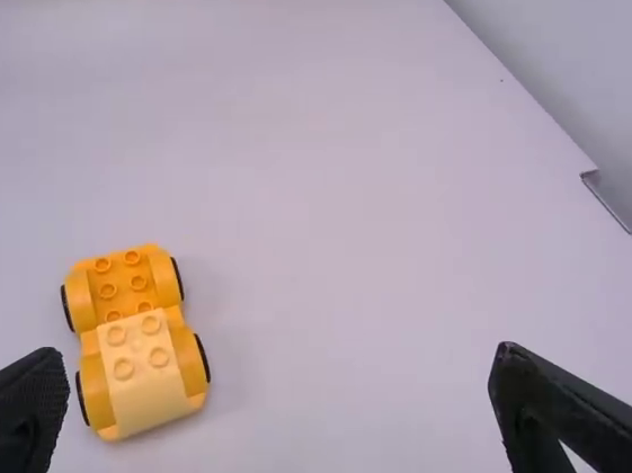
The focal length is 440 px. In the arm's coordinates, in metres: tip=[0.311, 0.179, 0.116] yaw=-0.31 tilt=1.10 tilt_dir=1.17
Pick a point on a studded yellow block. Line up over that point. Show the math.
Studded yellow block: at (143, 376)
Spot straight below the gripper: (222, 463)
Gap right in the picture ≈ -0.041 m
Gap up in the picture ≈ 0.030 m
Picture right, in the arm's axes = (cos(yaw), sin(yaw)) = (cos(-0.31), sin(-0.31)) = (0.952, -0.305)
Picture up, in the arm's axes = (-sin(yaw), cos(yaw)) = (0.305, 0.952)
Move = gap right × picture right + gap up × picture up = -0.041 × (0.952, -0.305) + 0.030 × (0.305, 0.952) = (-0.030, 0.041) m
Goal = tip + move = (0.311, 0.179) + (-0.030, 0.041) = (0.281, 0.220) m
Distance to move = √((-0.030)² + 0.041²) = 0.051 m
Lined up already (within 0.02 m)? 0.051 ≥ 0.02, so no
